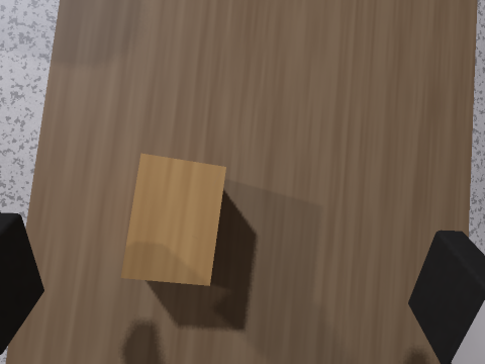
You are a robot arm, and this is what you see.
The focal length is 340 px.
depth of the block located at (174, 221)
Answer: ~11.4 centimeters.
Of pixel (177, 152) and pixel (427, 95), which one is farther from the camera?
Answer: Pixel (427, 95).
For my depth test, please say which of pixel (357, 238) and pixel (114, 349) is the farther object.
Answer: Pixel (357, 238).
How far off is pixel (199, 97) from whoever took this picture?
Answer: ~15.3 centimeters.
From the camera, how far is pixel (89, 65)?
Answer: ~14.4 centimeters.
